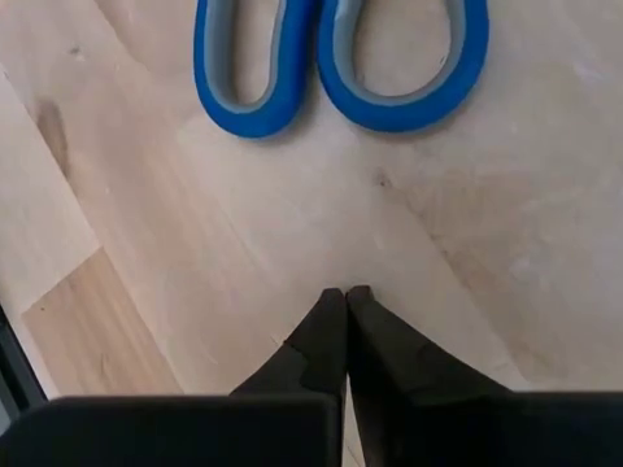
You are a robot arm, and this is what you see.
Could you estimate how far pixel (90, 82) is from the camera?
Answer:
Maybe 138 mm.
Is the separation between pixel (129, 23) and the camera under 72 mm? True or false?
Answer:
false
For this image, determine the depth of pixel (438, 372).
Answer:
The camera is 63 mm from pixel (438, 372).
